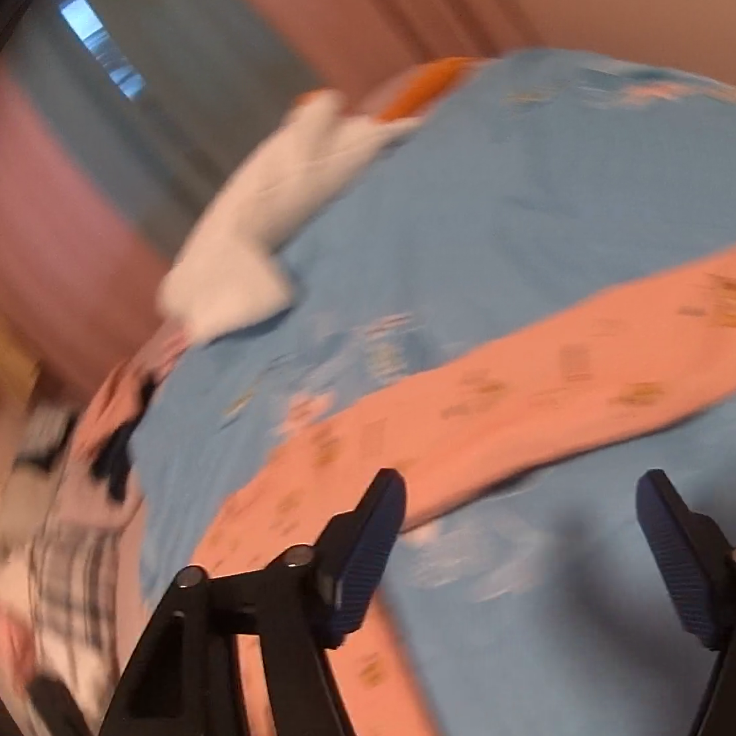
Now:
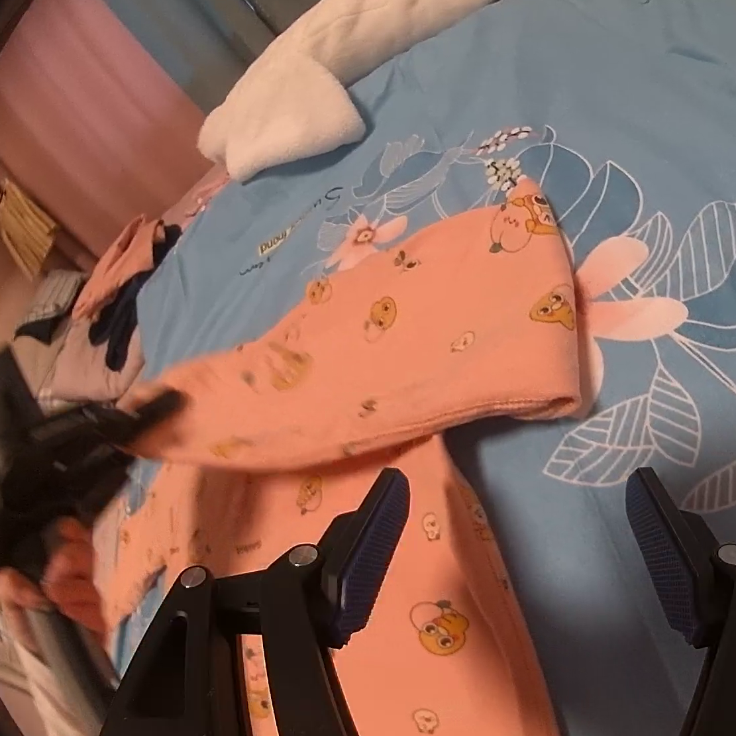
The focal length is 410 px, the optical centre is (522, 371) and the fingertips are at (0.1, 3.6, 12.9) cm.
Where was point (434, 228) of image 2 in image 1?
[351, 408]
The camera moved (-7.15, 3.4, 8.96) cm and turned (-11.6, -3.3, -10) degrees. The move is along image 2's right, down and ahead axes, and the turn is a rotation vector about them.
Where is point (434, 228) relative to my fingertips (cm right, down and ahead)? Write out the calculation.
Same point in image 1: (351, 408)
Lens distortion: too large to triangulate
Depth by eye ≈ 24.7 cm
Right of the camera ≈ -5.6 cm
Down from the camera ≈ -9.1 cm
Offset = (right, down, depth) - fingertips = (-5.6, -9.1, 24.7) - (0.1, 3.6, 12.9) = (-5.7, -12.7, 11.8) cm
Between the fingers? no
